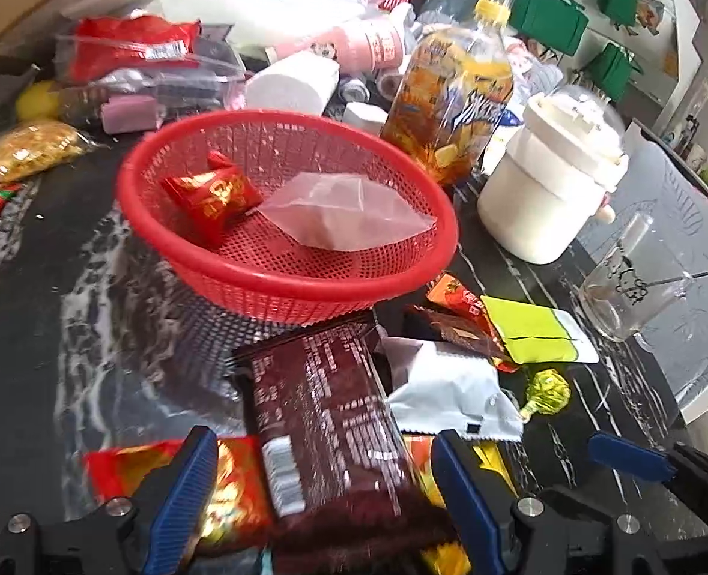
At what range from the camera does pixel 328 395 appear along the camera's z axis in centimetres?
12.6

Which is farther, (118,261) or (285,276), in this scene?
(118,261)

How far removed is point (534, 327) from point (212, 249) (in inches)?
8.54

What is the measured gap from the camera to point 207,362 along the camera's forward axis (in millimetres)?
159

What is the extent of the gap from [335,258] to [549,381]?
15.2 centimetres

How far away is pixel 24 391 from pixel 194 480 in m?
0.112

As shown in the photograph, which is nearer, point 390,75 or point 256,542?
point 256,542

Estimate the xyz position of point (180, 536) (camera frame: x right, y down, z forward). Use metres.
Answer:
(-0.041, 0.059, 0.066)

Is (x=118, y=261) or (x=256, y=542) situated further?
(x=118, y=261)

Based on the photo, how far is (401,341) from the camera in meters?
0.171

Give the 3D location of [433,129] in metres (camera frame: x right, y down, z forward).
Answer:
(0.070, -0.138, 0.297)

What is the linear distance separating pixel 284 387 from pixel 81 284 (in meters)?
0.133

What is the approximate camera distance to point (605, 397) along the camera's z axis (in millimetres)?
237

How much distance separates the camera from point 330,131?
9.69 inches

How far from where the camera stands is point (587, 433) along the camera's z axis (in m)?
0.206

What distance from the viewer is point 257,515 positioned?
0.332ft

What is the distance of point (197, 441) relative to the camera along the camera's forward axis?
9.3cm

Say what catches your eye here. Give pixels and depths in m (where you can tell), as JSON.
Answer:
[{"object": "dark brown wrapper", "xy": [335, 440], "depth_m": 0.114}, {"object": "dark marbled worktop", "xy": [21, 350], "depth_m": 0.125}, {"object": "clear bag", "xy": [346, 211]}, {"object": "red basket", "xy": [286, 284], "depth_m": 0.126}, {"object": "red snack packet", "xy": [211, 197], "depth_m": 0.193}, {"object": "white pouch", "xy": [449, 392], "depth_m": 0.155}]
